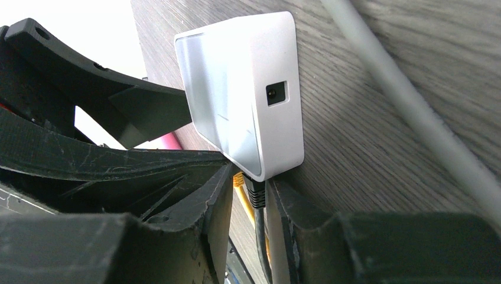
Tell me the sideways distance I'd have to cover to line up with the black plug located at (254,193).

I'd say 5mm right.

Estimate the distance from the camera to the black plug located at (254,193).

Roughly 143mm.

